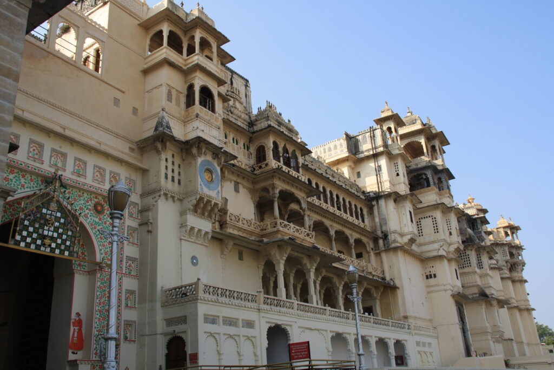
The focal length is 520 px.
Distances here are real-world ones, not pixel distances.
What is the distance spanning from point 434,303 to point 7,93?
3784 centimetres

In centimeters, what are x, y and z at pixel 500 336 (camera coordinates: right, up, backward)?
(2052, -1384, -4741)

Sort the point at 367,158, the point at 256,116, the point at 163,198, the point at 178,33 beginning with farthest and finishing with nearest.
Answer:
the point at 367,158 > the point at 256,116 > the point at 178,33 > the point at 163,198

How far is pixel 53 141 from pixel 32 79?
2348 mm

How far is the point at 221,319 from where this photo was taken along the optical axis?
19.3 metres

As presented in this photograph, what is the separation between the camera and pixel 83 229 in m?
18.8

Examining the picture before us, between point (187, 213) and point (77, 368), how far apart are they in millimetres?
7263

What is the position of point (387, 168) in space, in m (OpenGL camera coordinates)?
(8.93, 1.36, -41.91)

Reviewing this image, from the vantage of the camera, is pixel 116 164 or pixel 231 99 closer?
pixel 116 164

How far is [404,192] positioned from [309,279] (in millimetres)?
17344

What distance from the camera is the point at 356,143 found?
145 ft

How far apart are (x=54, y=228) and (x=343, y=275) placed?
65.6ft

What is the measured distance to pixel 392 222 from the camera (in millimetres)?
40031

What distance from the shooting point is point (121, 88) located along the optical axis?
2238cm

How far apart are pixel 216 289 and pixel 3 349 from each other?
338 inches

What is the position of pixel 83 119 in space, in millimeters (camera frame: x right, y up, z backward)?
(-7510, 2514, -20016)

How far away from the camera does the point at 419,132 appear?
1977 inches

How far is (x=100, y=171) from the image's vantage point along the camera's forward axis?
789 inches

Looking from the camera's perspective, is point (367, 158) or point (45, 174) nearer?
point (45, 174)

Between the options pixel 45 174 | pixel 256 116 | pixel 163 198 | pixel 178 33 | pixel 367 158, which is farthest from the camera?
pixel 367 158

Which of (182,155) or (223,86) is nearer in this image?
(182,155)

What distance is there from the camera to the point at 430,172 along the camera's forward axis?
4662 cm

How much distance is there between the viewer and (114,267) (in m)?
10.6
